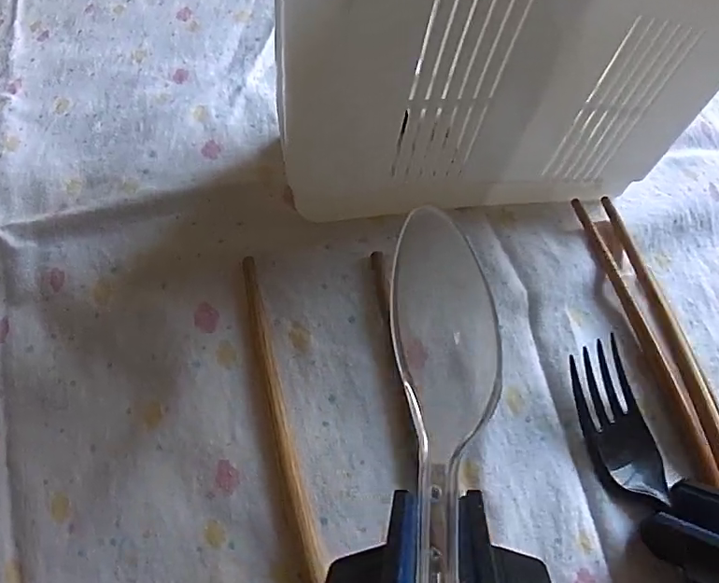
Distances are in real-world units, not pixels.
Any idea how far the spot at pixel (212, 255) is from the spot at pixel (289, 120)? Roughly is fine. 6 centimeters
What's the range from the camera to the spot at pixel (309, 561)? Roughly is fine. 15 centimeters
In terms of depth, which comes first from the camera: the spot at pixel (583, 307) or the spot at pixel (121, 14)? the spot at pixel (583, 307)
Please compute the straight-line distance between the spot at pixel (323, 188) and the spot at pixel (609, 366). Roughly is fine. 11 centimeters
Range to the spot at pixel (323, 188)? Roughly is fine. 18 centimeters
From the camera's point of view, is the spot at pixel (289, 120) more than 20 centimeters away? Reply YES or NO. NO
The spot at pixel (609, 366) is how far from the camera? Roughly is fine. 18 centimeters
